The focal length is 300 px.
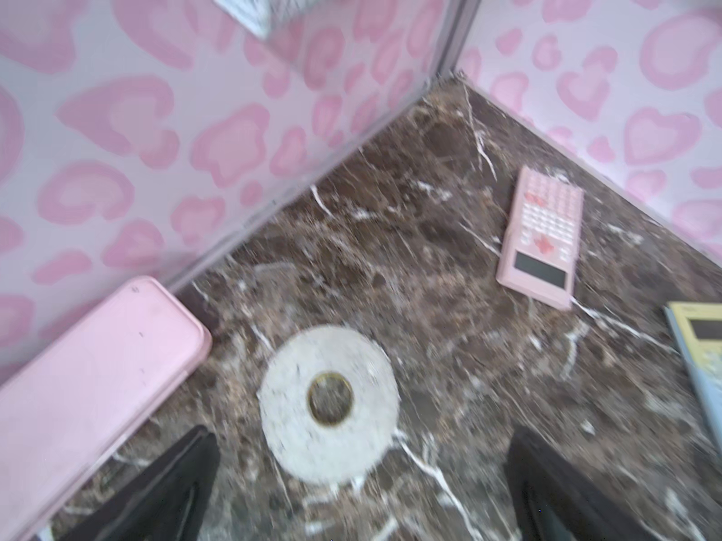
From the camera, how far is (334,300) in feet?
1.02

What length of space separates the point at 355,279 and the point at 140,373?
0.20m

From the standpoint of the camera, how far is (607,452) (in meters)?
0.28

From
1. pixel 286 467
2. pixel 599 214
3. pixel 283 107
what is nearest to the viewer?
pixel 286 467

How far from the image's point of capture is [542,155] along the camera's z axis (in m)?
0.43

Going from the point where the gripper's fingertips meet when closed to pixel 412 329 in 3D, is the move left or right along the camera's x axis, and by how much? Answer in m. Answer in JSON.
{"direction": "right", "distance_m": 0.051}

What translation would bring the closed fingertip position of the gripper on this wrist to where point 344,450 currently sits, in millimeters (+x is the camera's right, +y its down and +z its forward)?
(-14, 89, 155)

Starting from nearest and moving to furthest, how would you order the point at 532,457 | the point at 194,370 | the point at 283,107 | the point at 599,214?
the point at 532,457, the point at 194,370, the point at 283,107, the point at 599,214

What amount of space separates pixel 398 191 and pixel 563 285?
0.21 metres

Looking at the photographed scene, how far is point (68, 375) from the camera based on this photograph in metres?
0.23

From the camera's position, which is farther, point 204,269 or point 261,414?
point 204,269

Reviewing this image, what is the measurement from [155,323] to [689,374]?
1.720ft

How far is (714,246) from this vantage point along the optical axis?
0.39 metres

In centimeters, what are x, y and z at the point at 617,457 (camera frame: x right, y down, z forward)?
(23.7, 16.2, 28.0)

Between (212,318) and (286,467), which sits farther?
(212,318)

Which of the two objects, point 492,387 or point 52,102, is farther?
point 492,387

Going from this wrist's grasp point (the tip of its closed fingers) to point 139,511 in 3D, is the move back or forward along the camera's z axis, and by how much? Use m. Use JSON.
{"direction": "back", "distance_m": 0.032}

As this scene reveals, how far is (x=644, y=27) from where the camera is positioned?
1.105 feet

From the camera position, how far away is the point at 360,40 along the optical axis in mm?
348

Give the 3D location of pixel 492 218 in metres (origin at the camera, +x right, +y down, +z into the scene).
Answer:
(0.161, -0.060, 0.372)

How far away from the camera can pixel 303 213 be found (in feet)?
1.14

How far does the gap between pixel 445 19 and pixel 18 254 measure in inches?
21.41

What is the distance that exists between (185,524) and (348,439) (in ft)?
0.63

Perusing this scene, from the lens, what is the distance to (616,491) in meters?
0.27

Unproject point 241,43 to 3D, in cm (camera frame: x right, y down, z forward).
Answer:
(-9.8, -17.3, 24.6)

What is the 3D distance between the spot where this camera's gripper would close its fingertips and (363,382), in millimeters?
182

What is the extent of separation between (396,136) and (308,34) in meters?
0.16
